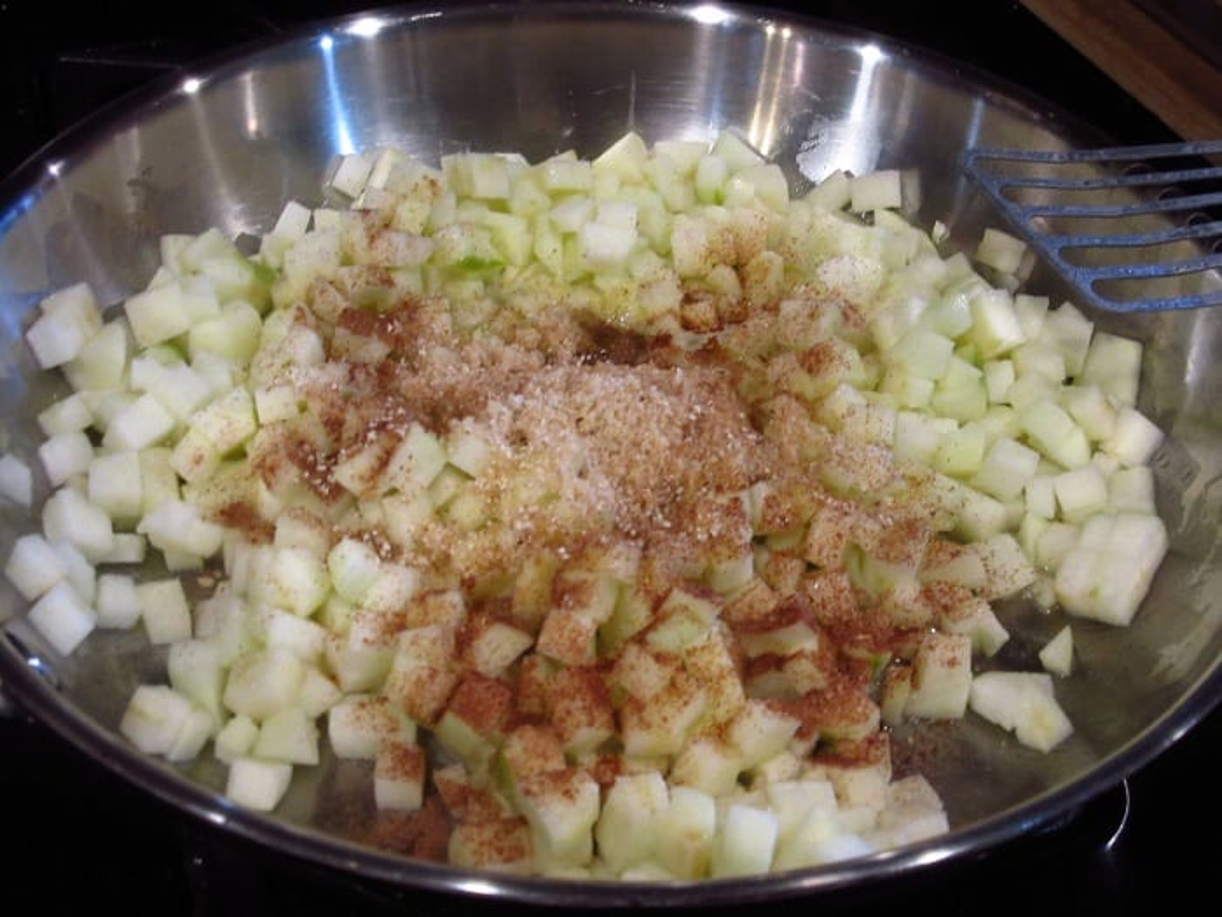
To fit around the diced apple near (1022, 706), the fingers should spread 13 millimeters.
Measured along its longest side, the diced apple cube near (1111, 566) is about 26 millimeters.
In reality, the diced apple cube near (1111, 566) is 18 millimeters wide.
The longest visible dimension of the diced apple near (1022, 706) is 22 millimeters.
